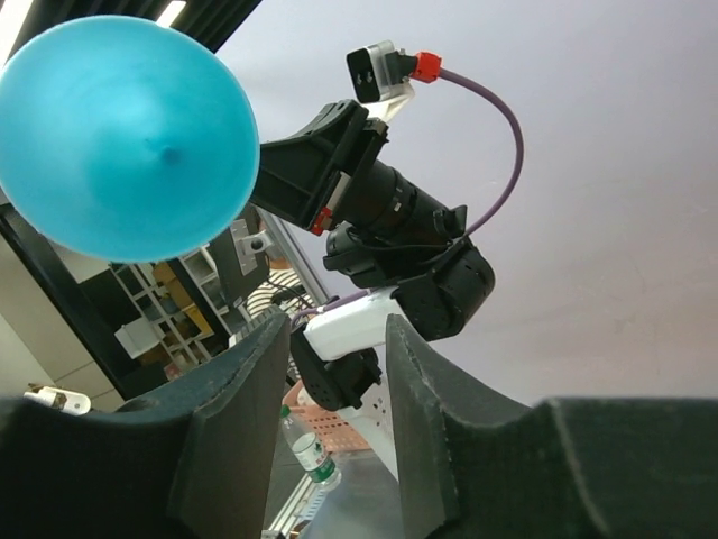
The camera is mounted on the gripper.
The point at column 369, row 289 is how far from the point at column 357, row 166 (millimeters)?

169 mm

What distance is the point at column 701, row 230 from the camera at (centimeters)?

59.8 cm

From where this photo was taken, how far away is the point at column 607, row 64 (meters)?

0.561 m

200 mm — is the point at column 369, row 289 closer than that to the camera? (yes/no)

No

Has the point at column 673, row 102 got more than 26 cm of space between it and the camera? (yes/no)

Yes

